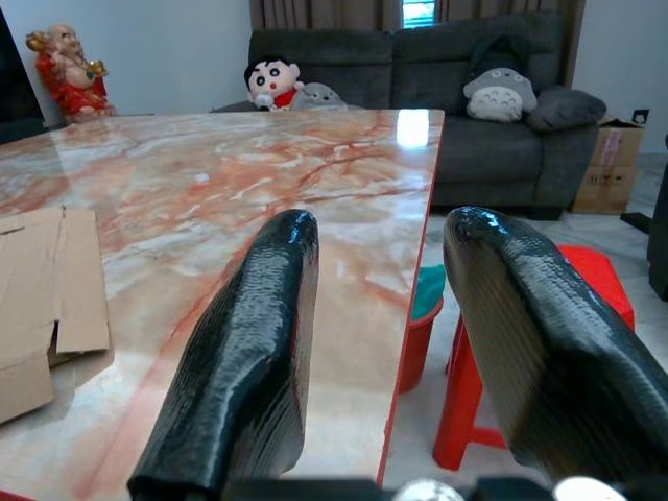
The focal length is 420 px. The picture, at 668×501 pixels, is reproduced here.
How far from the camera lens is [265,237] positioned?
75mm

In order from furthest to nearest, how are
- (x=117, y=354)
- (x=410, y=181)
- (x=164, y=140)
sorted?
(x=164, y=140) > (x=410, y=181) > (x=117, y=354)

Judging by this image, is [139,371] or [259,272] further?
[139,371]

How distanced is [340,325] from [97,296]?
0.173 metres

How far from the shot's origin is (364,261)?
0.319m

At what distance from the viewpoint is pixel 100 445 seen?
189 mm

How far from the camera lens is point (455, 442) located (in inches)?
31.56

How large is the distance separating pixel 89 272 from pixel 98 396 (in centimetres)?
13.9

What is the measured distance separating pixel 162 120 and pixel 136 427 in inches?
33.43

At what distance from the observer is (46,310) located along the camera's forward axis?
278mm

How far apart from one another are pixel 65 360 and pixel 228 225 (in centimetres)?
18.3

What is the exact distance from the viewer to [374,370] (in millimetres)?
221

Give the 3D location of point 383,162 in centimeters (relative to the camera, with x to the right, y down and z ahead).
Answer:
(6.3, -10.3, 53.6)

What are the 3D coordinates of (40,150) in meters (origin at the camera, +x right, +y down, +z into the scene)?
(-0.525, -0.166, 0.751)

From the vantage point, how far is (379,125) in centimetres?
72.0

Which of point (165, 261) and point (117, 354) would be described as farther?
point (165, 261)

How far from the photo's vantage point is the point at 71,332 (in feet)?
0.833

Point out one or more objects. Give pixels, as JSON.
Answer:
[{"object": "glossy table", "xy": [411, 128]}]
